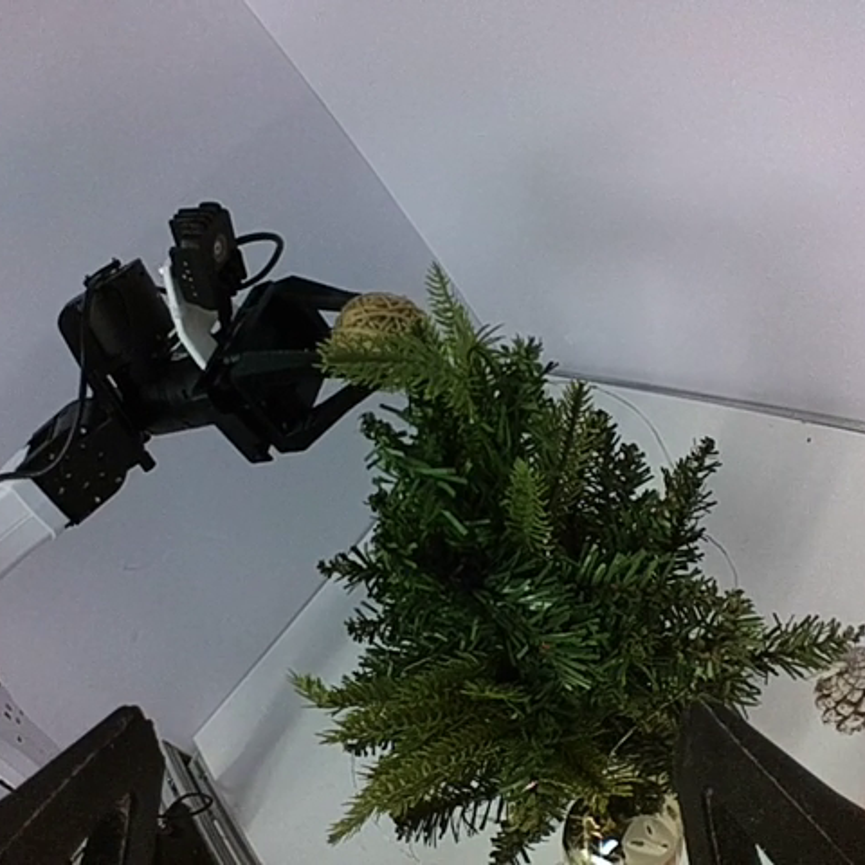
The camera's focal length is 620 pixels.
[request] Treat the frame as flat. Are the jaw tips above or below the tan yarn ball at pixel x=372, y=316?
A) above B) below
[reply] B
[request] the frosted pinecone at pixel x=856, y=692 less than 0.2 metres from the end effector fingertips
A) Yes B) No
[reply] B
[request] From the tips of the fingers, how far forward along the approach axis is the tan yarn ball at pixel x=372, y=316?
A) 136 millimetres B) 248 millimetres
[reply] B
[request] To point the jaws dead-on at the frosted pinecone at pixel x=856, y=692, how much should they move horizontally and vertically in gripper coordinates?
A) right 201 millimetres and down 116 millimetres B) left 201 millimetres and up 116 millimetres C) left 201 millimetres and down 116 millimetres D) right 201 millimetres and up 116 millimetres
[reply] A
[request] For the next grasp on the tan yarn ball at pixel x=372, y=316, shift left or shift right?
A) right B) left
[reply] B
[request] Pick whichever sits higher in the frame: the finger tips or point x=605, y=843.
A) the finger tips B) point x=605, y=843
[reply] A
